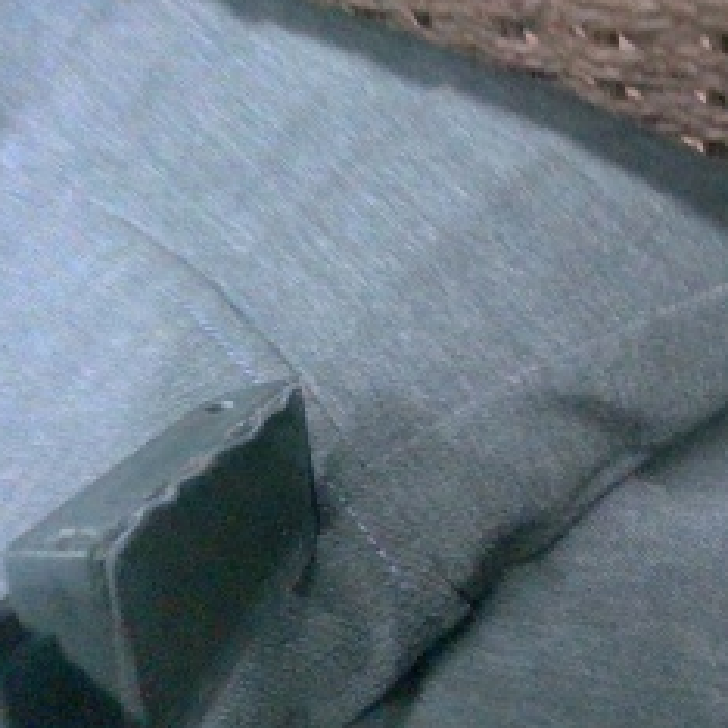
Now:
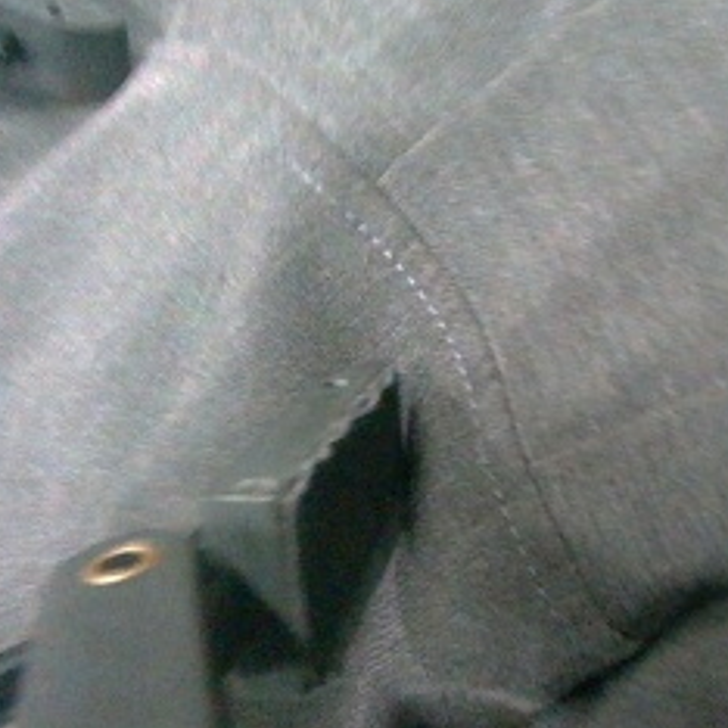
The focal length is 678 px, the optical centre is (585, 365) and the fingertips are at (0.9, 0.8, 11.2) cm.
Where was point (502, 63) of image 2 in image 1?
[304, 179]
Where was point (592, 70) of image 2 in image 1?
[376, 172]
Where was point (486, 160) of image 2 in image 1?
[296, 246]
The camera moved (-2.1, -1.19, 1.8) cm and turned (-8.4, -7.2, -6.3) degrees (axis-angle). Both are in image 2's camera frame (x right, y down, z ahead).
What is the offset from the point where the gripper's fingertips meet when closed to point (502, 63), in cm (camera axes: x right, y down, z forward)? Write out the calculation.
In image 1: (304, 179)
Lens distortion: small
Without the rotation = (304, 179) rotated by (8.4, 7.2, 6.3) degrees = (414, 51)
Disparity in x = 414 - 502 = -88 px
Pixels from centre = 414 - 585 = -171 px
Depth = (focal length * move right - pixels from centre * move ahead) / disparity = (678 * (-2.1) - (-171) * 1.8) / (-88) = (-1423.8 - (-307.8)) / (-88) = -1116 / (-88) = 12.7 cm
Right of the camera = (x - centre x) * depth / focal length = (502 - 585) * 12.7 / 678 = -1.6 cm
Down from the camera = (y - centre y) * depth / focal length = (63 - 365) * 12.7 / 678 = -5.7 cm
From the fingertips = (right, down, depth) - fingertips = (-1.6, -5.7, 12.7) - (0.9, 0.8, 11.2) = (-2.5, -6.5, 1.5) cm
Between the fingers? no
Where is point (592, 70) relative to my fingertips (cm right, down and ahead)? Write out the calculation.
In image 1: (376, 172)
Lens distortion: small
Without the rotation = (376, 172) rotated by (8.4, 7.2, 6.3) degrees = (486, 48)
Disparity in x = 486 - 592 = -106 px
Pixels from centre = 486 - 585 = -99 px
Depth = (focal length * move right - pixels from centre * move ahead) / disparity = (678 * (-2.1) - (-99) * 1.8) / (-106) = (-1423.8 - (-178.2)) / (-106) = -1245.6 / (-106) = 11.8 cm
Right of the camera = (x - centre x) * depth / focal length = (592 - 585) * 11.8 / 678 = 0.1 cm
Down from the camera = (y - centre y) * depth / focal length = (70 - 365) * 11.8 / 678 = -5.1 cm
From the fingertips = (right, down, depth) - fingertips = (0.1, -5.1, 11.8) - (0.9, 0.8, 11.2) = (-0.8, -5.9, 0.6) cm
Between the fingers? no
